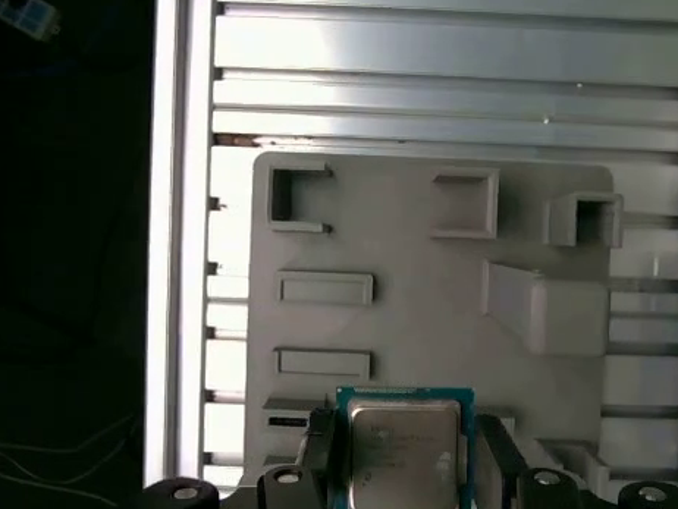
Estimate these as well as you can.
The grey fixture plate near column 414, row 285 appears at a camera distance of 349 mm.
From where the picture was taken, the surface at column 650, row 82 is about 340 mm away.
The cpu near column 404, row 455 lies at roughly 154 mm from the camera.
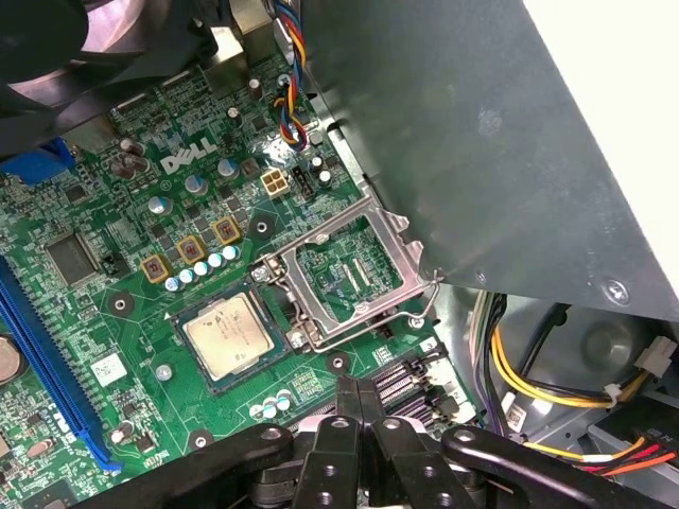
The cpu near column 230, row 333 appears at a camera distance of 194 mm.
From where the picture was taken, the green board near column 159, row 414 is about 197 mm away.
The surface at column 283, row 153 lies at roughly 200 mm from the camera.
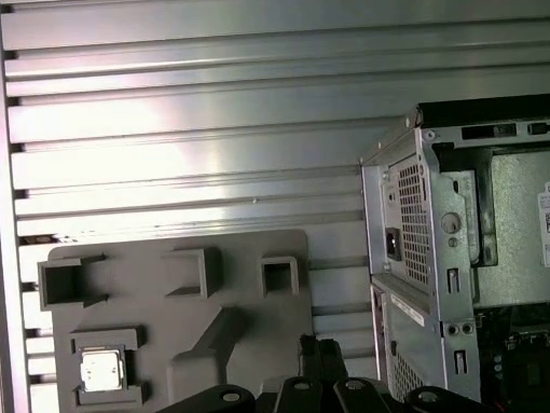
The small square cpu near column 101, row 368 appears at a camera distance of 350 mm.
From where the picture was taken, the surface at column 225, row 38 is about 373 mm away.
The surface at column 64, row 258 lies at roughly 338 mm from the camera.
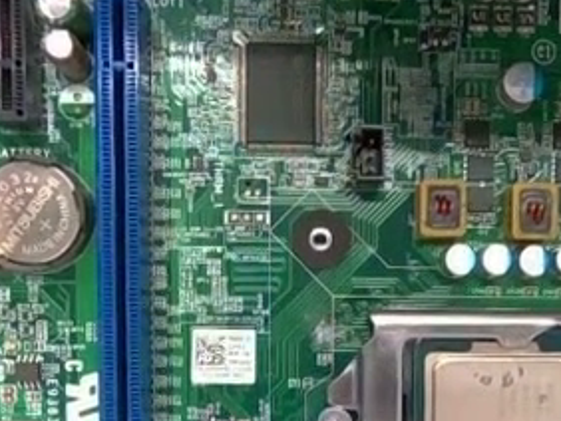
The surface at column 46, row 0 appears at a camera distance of 156 mm.
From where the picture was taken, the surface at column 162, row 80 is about 166 mm away.
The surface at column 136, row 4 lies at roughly 157 mm from the camera.
